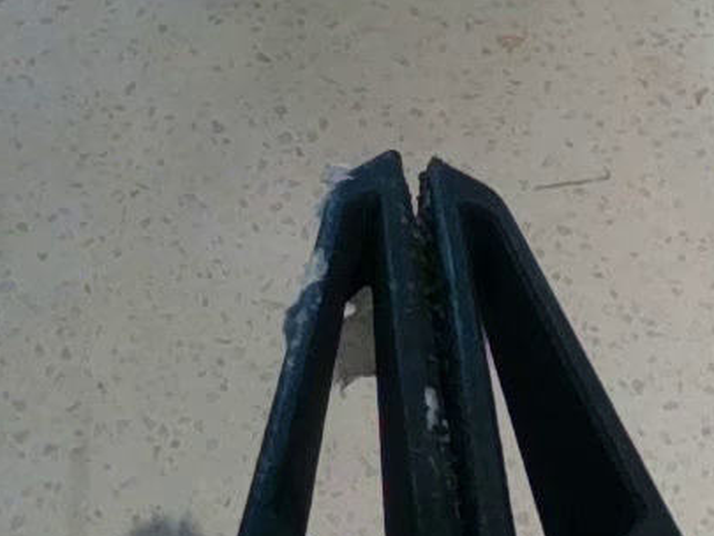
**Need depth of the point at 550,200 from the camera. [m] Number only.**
0.362

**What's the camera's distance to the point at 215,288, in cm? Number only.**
34.4

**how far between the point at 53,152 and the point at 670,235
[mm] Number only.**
198

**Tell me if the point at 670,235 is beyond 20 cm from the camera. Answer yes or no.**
Yes.

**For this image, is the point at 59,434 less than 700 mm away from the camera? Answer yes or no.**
Yes.

